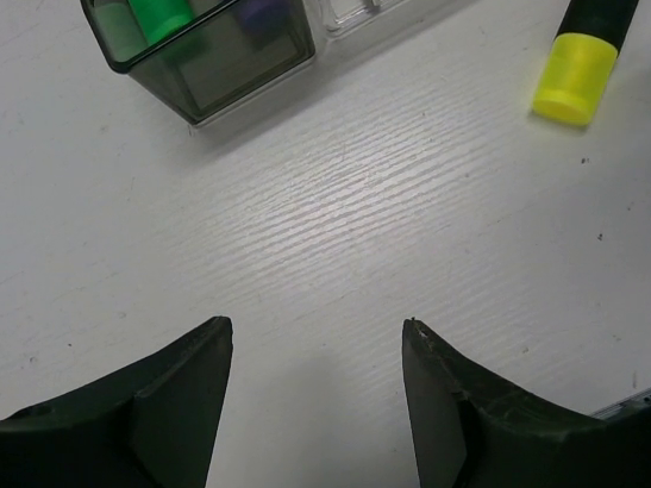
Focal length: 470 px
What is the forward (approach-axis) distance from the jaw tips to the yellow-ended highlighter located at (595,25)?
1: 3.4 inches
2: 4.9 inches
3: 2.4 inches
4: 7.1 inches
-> 2
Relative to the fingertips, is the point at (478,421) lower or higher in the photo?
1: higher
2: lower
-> 2
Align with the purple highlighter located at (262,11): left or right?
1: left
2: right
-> 1
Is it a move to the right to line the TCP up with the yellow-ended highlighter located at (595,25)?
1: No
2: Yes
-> 2
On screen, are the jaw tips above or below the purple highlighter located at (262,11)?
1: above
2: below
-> 2
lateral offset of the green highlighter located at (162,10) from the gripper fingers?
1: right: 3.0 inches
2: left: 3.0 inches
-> 2
